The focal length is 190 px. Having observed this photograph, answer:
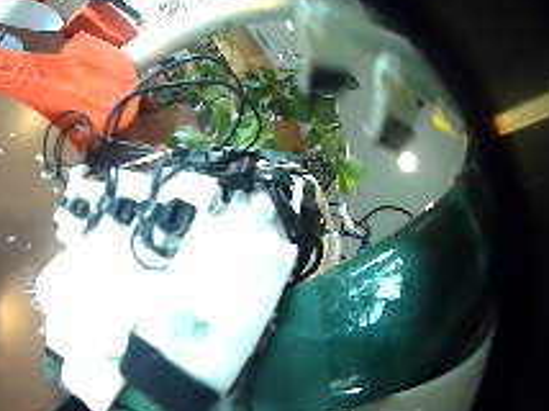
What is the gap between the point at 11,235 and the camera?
5.29 inches

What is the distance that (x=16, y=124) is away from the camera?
7.83 inches

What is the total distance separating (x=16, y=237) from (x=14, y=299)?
145mm

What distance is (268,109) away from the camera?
2050mm

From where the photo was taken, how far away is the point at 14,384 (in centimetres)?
0.2

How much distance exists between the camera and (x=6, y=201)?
0.461ft

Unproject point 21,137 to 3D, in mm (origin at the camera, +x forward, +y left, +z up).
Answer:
(212, 567, 267)

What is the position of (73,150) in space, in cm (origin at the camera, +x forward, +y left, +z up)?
(39.1, 56.9, 24.0)

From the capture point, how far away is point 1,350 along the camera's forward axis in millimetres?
16

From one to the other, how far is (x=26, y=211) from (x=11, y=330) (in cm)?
28.7

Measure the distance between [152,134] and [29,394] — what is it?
3203 millimetres

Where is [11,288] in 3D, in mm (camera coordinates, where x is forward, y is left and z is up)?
(95, 472, -123)

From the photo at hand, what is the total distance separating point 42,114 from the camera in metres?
0.394

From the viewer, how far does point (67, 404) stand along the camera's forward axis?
98 mm

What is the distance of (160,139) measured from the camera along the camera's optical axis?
274.9cm
